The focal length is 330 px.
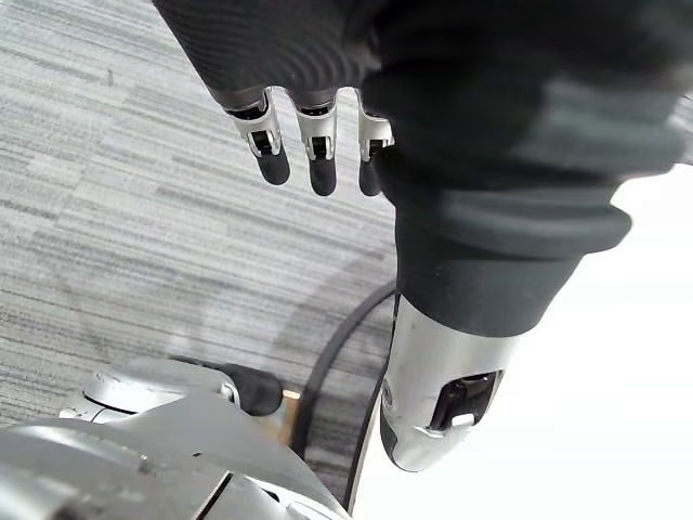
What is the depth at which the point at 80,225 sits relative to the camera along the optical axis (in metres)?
0.55

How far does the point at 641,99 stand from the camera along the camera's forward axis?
0.149 ft

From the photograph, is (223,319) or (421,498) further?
(223,319)

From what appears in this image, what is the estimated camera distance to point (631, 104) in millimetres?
46

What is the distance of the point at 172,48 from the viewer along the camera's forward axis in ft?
2.21

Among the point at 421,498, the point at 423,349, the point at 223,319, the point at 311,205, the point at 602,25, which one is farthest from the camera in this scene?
the point at 311,205

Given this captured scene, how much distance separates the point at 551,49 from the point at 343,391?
23.26 inches

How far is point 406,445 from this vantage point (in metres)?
0.10

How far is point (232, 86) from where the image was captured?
97mm

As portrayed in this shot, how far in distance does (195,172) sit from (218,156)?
5.5 cm

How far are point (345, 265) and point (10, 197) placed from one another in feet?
1.90

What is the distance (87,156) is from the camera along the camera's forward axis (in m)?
0.58

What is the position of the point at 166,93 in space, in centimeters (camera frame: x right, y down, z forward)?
(-37.5, -34.9, 64.7)

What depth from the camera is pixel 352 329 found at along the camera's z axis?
61.2 centimetres

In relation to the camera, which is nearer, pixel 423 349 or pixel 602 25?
pixel 602 25

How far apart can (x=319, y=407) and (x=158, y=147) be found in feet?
1.85

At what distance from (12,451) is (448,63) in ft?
0.73

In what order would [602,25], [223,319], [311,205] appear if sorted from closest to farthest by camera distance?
[602,25]
[223,319]
[311,205]

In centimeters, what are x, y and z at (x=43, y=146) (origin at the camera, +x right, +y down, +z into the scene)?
(-54.9, -21.7, 56.9)

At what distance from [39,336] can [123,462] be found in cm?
51.3

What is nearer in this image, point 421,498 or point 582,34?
point 582,34

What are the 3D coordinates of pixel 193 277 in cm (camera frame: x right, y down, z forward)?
(-28.4, 1.4, 57.2)

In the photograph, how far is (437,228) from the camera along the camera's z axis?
0.06 meters
